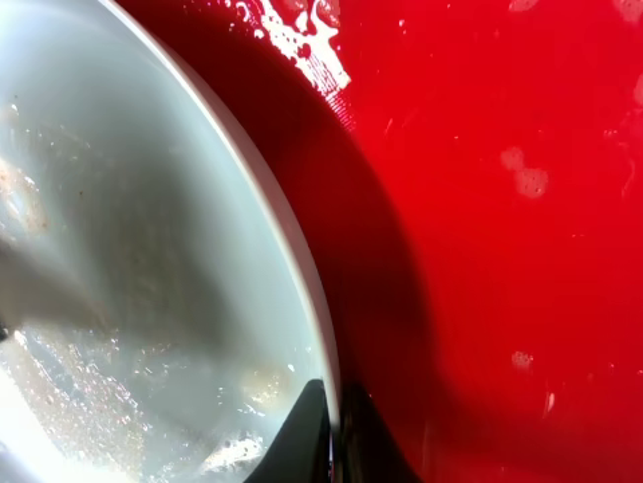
Work out how far the spot at (318, 232) is from the camera's viewpoint. Answer in a sentence.
Answer: From where the picture was taken, the spot at (318, 232) is about 3.4 inches away.
Work out how far the spot at (564, 232) is from the camera's viewpoint. Answer in a sentence.
Answer: From where the picture was taken, the spot at (564, 232) is about 2.7 inches away.
Work out how far the spot at (359, 98) is from the camera's viewpoint. Answer in a sentence.
Answer: From where the picture was taken, the spot at (359, 98) is about 3.0 inches away.
